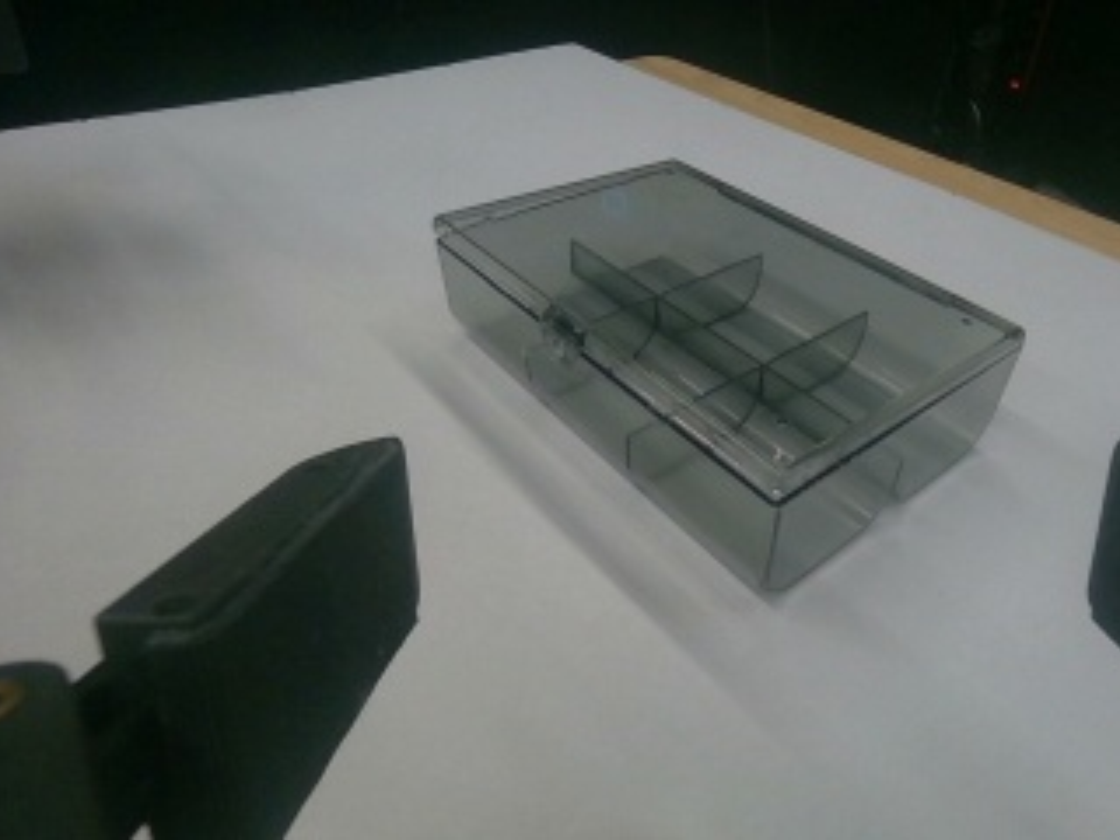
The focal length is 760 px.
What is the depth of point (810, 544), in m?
0.219
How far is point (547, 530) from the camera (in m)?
0.239
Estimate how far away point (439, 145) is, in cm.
48.5
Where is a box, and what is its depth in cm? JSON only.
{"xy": [778, 376], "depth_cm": 27.7}
